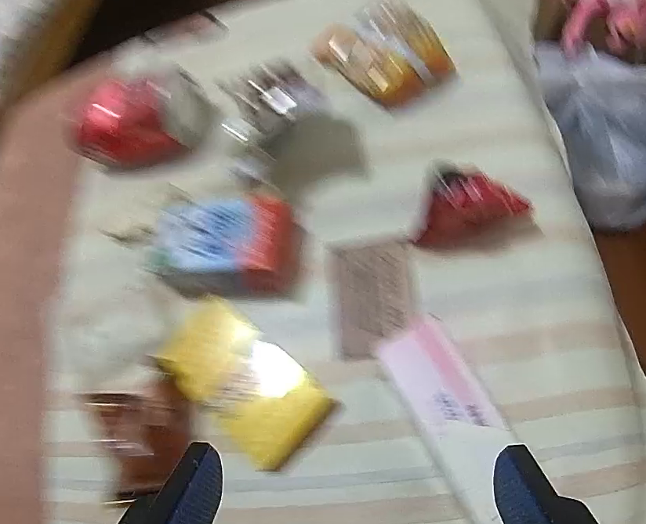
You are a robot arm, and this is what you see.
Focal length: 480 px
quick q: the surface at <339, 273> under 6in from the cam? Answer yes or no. no
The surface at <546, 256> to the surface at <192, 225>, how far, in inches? 8.8
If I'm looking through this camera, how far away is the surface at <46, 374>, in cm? 33.3
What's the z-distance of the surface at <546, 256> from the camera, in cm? 27.4
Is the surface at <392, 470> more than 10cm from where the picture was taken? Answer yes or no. yes
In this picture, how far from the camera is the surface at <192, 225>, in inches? 12.2
